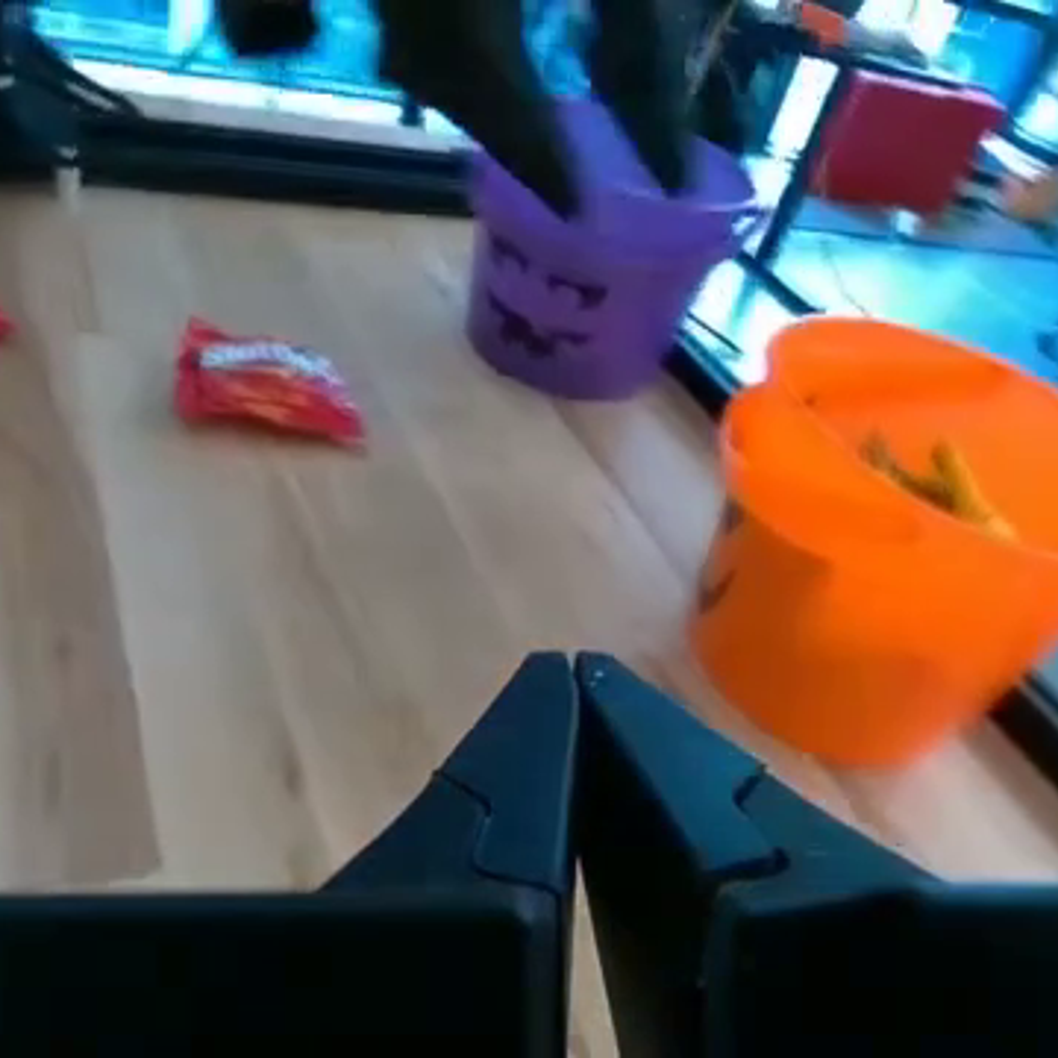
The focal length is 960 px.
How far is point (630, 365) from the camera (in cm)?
50.1
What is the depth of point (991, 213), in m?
4.659
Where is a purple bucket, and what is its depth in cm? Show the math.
Pixel: (586, 280)
Edge pixels: (476, 215), (693, 290)
Span in pixels = sqrt((693 - 476)^2 + (290 - 215)^2) = 230 px
Physical span: about 11.3 cm
Distance from the camera = focal length * physical span / span in pixels = 960 * 11.3 / 230 = 47.2 cm
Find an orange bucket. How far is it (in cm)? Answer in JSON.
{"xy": [880, 612], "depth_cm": 29.4}
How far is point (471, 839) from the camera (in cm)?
6.4
